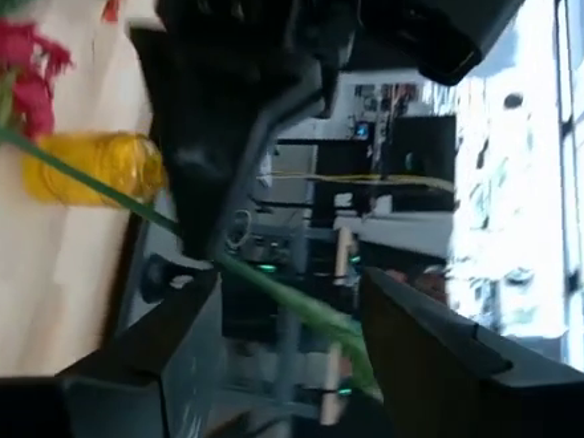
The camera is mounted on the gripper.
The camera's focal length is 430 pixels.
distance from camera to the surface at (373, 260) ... 3.61 metres.
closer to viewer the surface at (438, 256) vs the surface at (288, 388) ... The surface at (288, 388).
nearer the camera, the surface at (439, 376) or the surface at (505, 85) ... The surface at (439, 376).
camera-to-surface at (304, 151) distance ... 3.64 metres.
